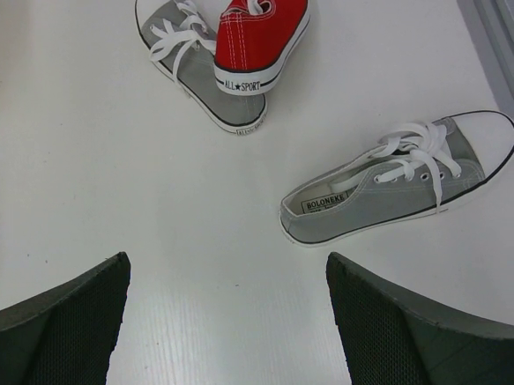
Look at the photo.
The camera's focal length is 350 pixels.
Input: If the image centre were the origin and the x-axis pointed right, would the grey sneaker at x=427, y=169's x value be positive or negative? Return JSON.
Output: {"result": "positive"}
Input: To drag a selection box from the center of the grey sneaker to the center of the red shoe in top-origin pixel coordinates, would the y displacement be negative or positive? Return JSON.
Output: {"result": "negative"}
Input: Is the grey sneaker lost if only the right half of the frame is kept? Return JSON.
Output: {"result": "no"}
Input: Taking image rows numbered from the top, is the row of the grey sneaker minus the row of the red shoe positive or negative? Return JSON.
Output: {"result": "positive"}
